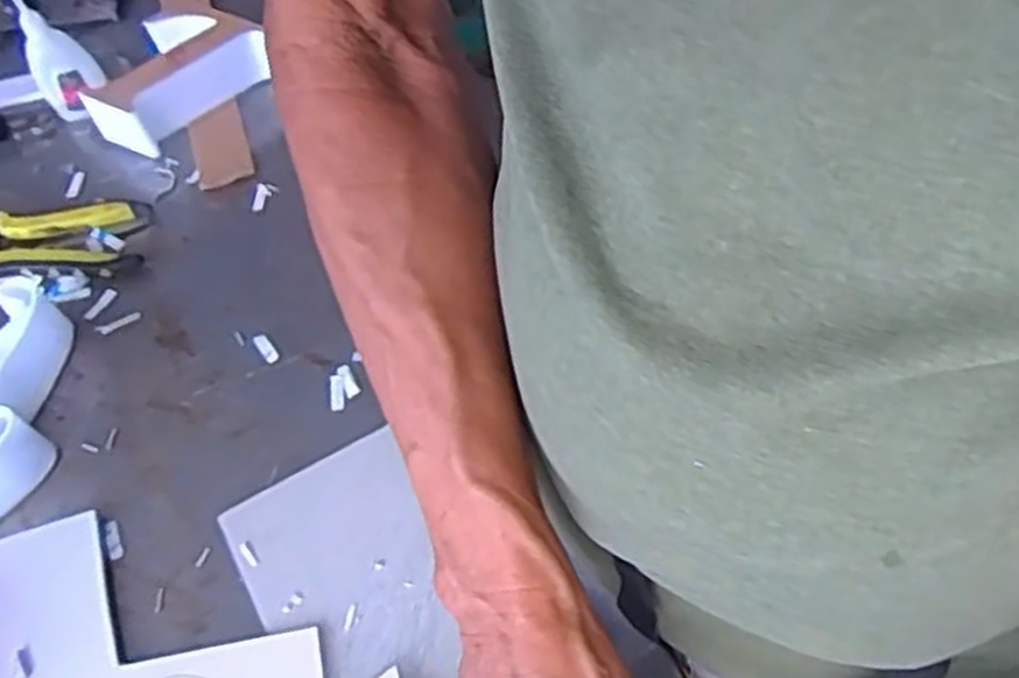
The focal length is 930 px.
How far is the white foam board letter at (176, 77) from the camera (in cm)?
70.5
